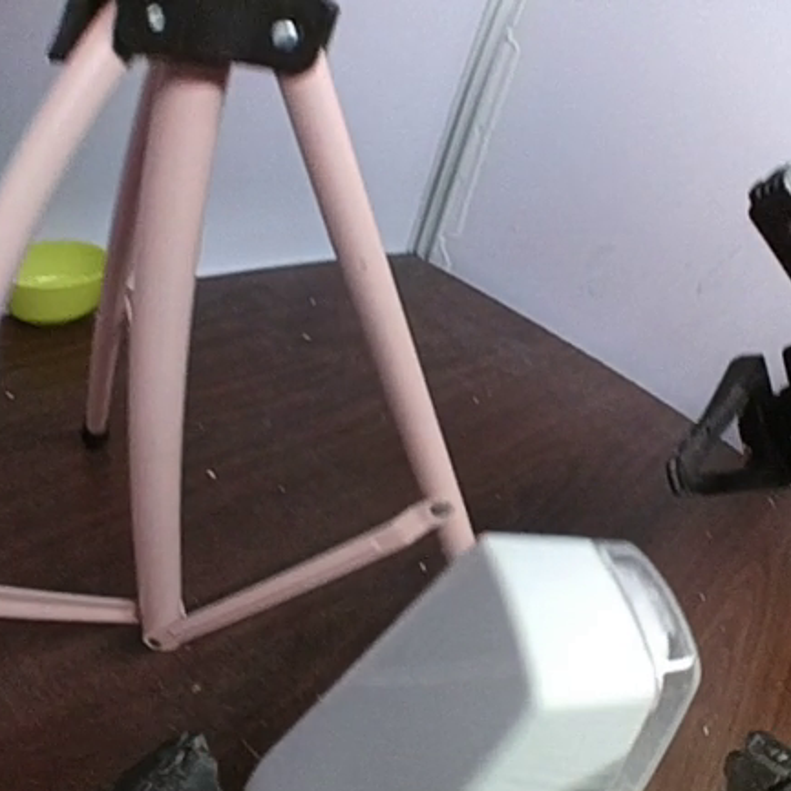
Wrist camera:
(1) If this photo were printed as a transparency, would the pink stick at <88, 81> appear on the left or right when viewed face-up? Answer in JSON.
Solution: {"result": "left"}
(2) If the camera pans steadily, which direction, right or left, makes the pink stick at <88, 81> drop out of view soonest? Answer in JSON.
Solution: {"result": "right"}
